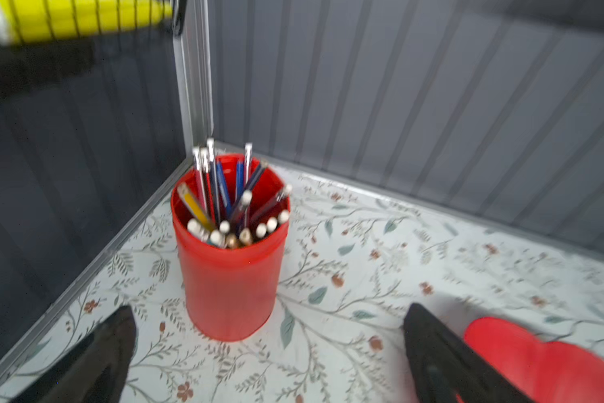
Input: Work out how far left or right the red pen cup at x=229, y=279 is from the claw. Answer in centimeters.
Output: 2.9 cm to the left
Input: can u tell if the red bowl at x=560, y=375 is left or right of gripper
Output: Right
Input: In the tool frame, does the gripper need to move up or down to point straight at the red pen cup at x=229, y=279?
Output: Down
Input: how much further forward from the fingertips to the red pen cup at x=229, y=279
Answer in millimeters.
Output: Approximately 92 mm
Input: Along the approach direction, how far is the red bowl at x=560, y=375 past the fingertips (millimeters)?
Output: Approximately 84 mm
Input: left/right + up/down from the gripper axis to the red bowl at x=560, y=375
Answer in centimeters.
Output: 28.4 cm to the right; 20.0 cm down
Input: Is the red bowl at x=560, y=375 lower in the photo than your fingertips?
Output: Yes
